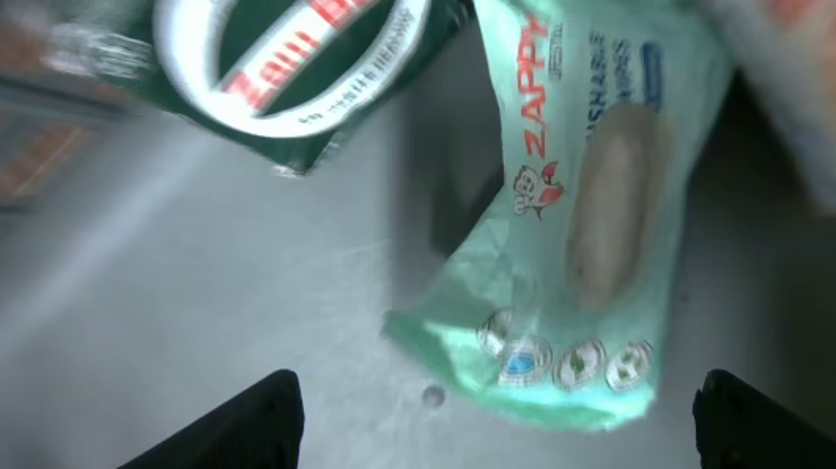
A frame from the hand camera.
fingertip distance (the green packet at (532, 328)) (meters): 0.022
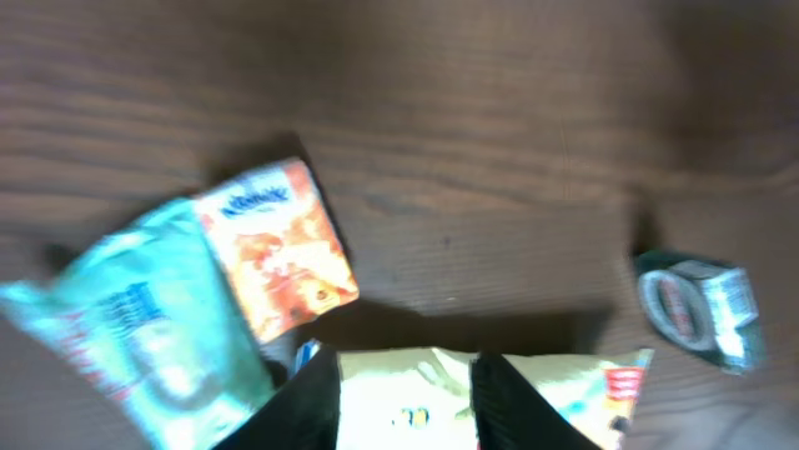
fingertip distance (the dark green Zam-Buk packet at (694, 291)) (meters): 0.226
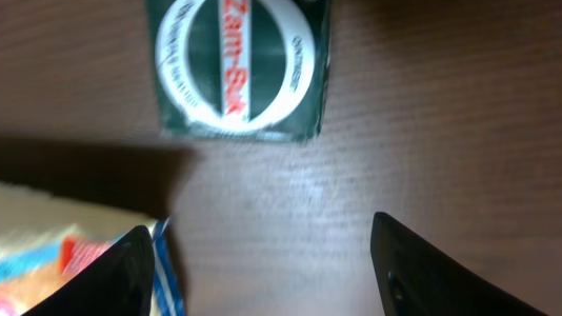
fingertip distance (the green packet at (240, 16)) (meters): 0.073
